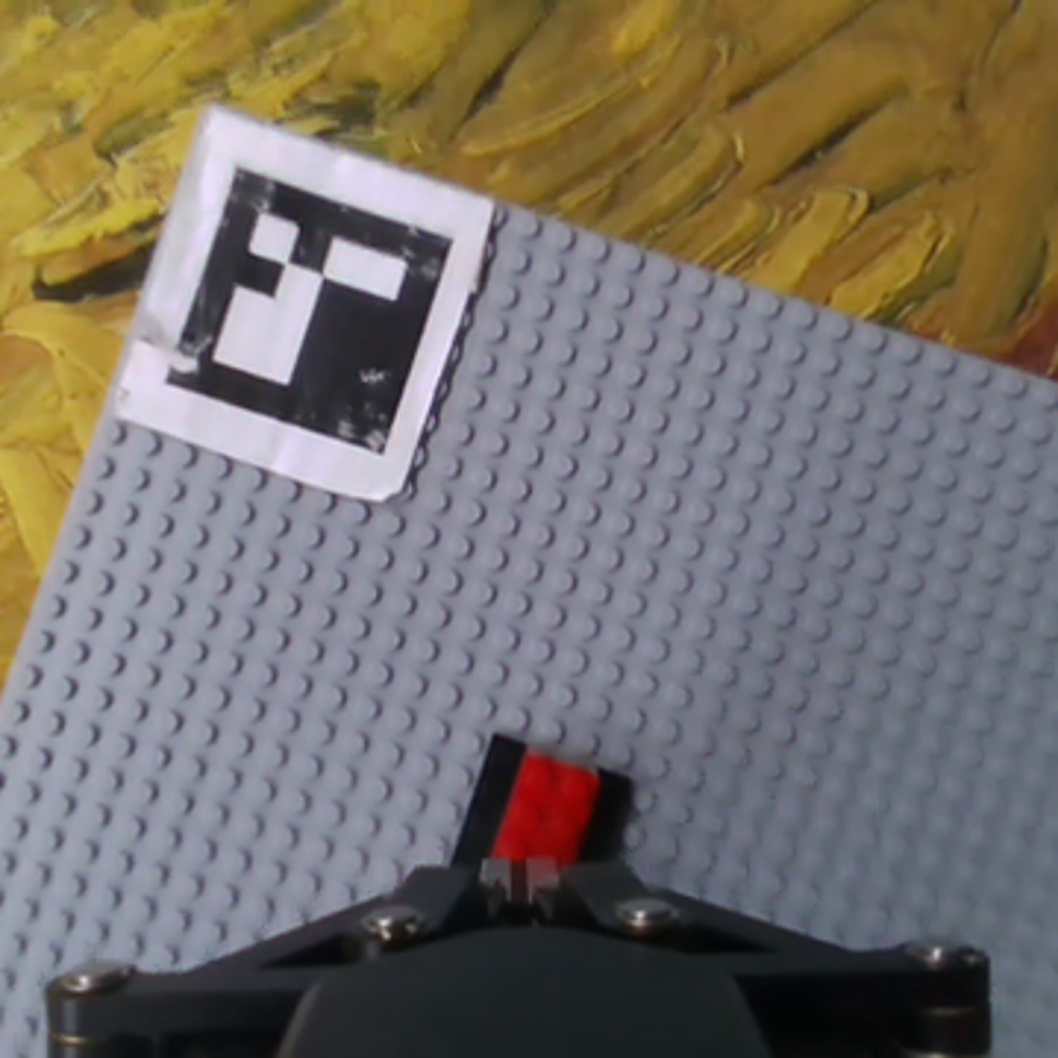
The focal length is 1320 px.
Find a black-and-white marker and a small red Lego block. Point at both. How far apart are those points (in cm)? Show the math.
Black-and-white marker: pixel (315, 265), depth ~ 28.9 cm
Small red Lego block: pixel (556, 789), depth ~ 27.9 cm
Offset in the image plane ~ 12.3 cm
Depth offset = 28.9 - 27.9 = 1.0 cm
Distance = sqrt(offset in the image plane**2 + depth offset**2) = sqrt(12.3**2 + 1.0**2) = 12.3 cm
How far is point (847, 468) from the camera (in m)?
0.292
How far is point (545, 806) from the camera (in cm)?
27.9
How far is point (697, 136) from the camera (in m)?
0.292
